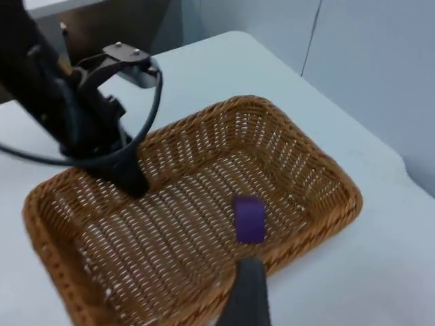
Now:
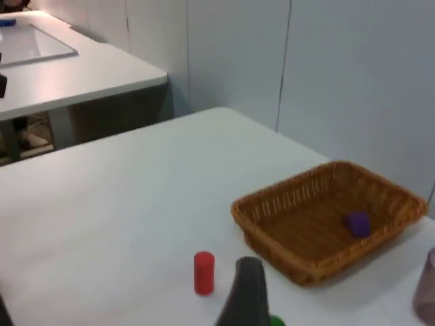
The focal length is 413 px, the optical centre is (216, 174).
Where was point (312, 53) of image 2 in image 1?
out of view
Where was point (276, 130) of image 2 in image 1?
[301, 75]
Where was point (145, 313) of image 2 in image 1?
out of view
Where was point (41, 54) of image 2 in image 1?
out of view
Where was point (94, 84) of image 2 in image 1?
out of view
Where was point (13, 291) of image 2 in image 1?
out of view
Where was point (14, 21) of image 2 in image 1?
out of view
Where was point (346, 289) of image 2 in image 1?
out of view
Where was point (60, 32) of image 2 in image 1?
out of view
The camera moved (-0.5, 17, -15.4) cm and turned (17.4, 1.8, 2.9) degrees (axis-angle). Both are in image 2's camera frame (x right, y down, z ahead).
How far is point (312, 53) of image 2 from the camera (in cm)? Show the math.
In image 1: out of view, so can't triangulate
Depth by eye ≈ 92.5 cm
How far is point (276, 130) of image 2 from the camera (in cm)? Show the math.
In image 1: (301, 75)
Lens distortion: small
With the camera's turn undone = (301, 75) rotated by (-17.4, -1.8, -2.9) degrees = (284, 199)
Shift in y = 199 - 130 = 69 px
Pixels from centre = 199 - 174 = 25 px
Depth = (focal length * move down - pixels from centre * move ahead) / shift = (413 * 17 - 25 * (-15.4)) / 69 = (7021 - (-385)) / 69 = 7406 / 69 = 107.3 cm
